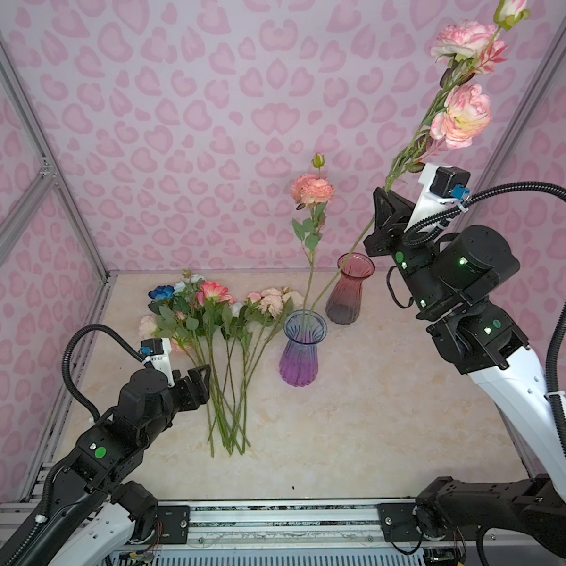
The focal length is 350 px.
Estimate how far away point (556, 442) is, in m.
0.394
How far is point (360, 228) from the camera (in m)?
1.144
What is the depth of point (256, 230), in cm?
114.3
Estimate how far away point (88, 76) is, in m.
0.813
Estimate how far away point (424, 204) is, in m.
0.454
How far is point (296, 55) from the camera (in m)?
0.790
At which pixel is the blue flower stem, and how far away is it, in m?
(159, 292), 1.045 m
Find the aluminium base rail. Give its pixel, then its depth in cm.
(234, 527), 76.4 cm
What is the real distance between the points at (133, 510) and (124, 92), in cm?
90.5
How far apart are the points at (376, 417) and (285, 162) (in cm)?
72.2
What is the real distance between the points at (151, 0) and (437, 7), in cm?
58.8
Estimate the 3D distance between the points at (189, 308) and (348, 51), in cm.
76.2
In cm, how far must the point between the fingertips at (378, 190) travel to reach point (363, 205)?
3.2
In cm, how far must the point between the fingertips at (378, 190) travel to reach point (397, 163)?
5.2
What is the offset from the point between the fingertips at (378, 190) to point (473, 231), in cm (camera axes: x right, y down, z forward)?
5.2, 9.4, -15.1
